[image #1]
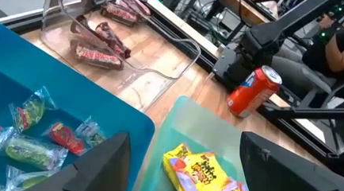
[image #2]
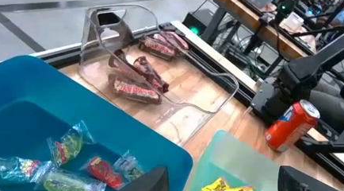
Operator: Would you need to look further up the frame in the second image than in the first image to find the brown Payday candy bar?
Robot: No
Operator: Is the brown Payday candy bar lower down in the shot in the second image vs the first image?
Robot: Yes
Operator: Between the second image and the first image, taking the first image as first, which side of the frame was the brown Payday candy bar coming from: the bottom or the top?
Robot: The top
